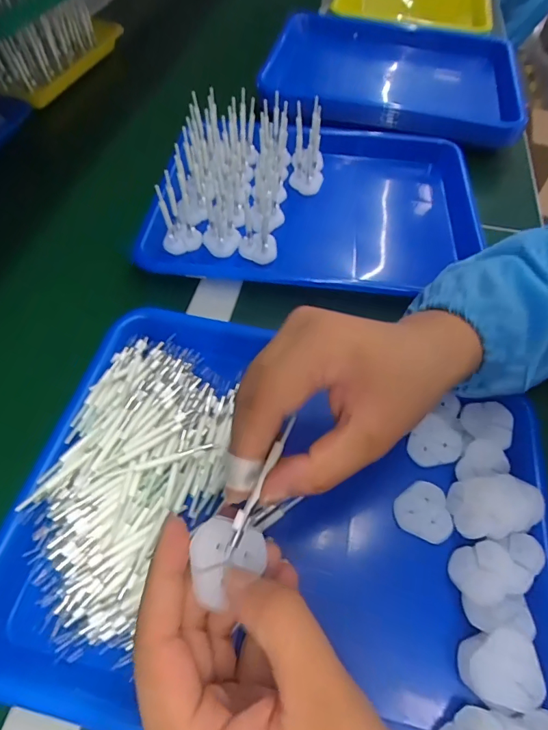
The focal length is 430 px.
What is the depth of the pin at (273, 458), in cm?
21.2
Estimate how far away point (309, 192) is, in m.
0.42
